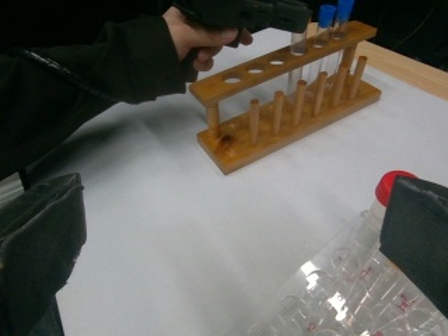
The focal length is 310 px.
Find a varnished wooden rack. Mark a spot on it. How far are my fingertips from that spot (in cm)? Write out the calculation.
Where the fingertips would meet: pixel (225, 185), depth ≈ 11.2 cm
Varnished wooden rack: pixel (237, 140), depth ≈ 35.9 cm
Ahead = object depth - fingertip depth = 35.9 - 11.2 = 24.7 cm
Right of the fingertips ≈ 3.4 cm
Down from the fingertips ≈ -3.8 cm
Total distance = √(ahead² + right² + down²) = √(24.7² + 3.4² + (-3.8)²) = 25.2 cm
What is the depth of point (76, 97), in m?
0.313
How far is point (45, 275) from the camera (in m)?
0.067
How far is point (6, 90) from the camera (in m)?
0.278
